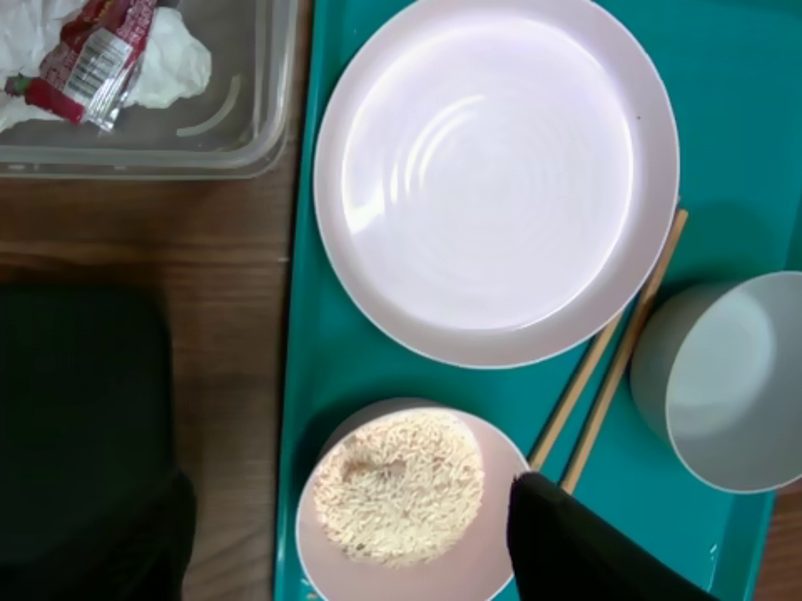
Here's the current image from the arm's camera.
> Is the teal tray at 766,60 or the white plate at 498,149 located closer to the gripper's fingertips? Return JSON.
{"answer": "white plate"}
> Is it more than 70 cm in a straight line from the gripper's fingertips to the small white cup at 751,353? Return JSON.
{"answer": false}
